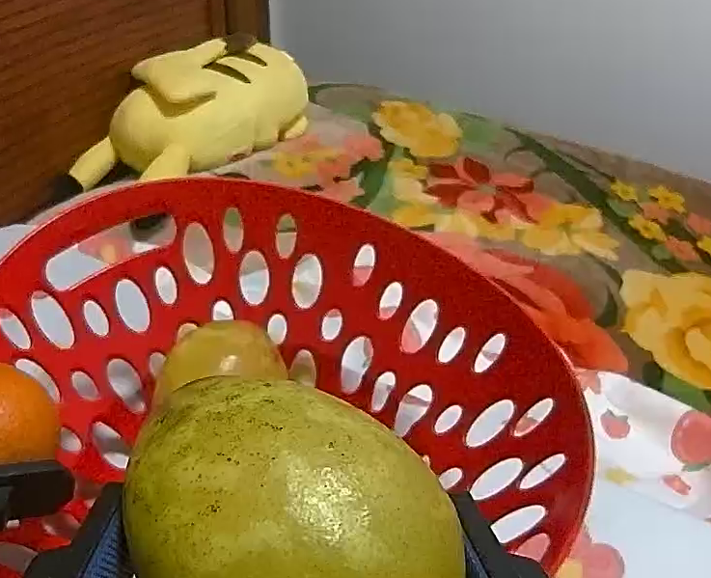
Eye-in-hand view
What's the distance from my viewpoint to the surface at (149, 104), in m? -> About 0.91 m
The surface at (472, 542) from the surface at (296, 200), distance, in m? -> About 0.22 m
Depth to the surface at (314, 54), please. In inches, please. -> About 86 in
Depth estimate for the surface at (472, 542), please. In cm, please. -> About 9 cm
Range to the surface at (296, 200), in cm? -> About 29 cm
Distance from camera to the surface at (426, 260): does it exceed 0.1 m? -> Yes
